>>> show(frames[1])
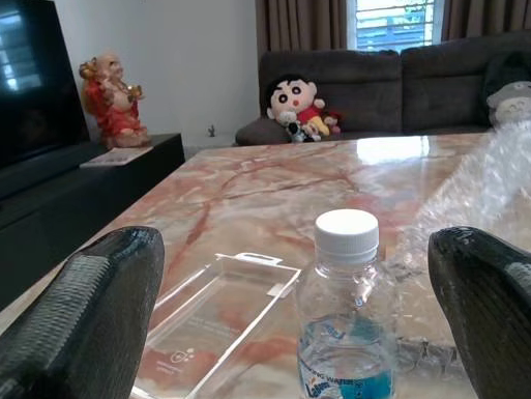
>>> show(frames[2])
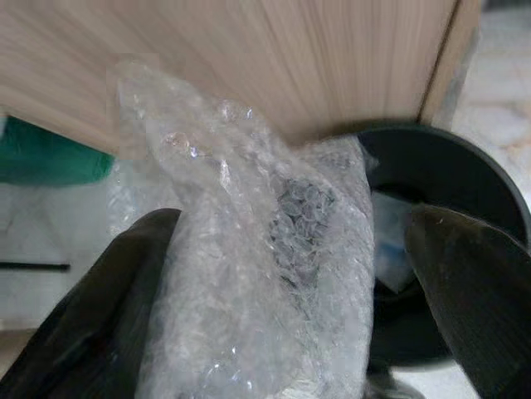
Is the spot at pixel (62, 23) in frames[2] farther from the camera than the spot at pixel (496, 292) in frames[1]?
Yep
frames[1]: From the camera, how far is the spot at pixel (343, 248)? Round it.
19 cm
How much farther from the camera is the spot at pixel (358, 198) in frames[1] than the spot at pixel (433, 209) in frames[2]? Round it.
52 cm
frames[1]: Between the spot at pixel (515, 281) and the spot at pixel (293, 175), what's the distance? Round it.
68 cm
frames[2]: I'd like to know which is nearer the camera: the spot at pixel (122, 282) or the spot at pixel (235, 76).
The spot at pixel (122, 282)
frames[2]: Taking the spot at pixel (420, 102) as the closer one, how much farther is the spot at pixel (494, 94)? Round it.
25 cm
